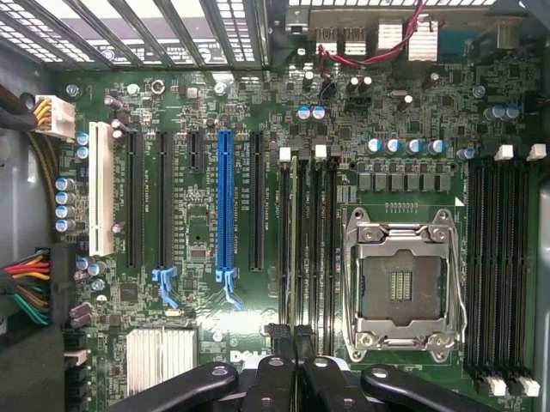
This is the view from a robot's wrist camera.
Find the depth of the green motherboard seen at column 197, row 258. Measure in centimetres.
around 22.7 centimetres
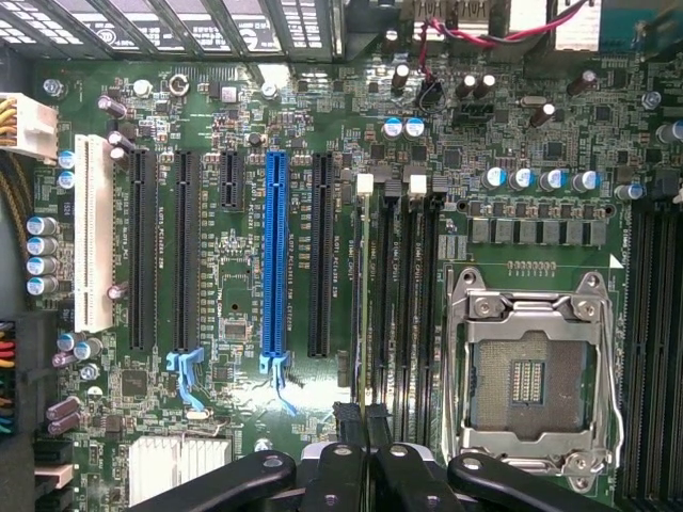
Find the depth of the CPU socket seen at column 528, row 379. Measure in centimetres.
around 19.1 centimetres
